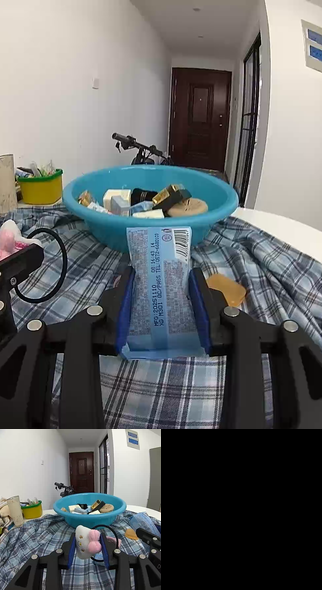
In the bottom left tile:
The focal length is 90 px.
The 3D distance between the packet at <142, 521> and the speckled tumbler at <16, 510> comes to 51.7 cm.
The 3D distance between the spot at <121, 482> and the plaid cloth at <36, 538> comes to 166.3 cm.
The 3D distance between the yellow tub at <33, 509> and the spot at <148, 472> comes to 214.3 cm.
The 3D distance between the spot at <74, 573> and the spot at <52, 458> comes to 197.0 cm.
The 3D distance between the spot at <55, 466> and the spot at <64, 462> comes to 110.5 cm.
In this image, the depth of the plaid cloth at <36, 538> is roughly 29.0 cm.
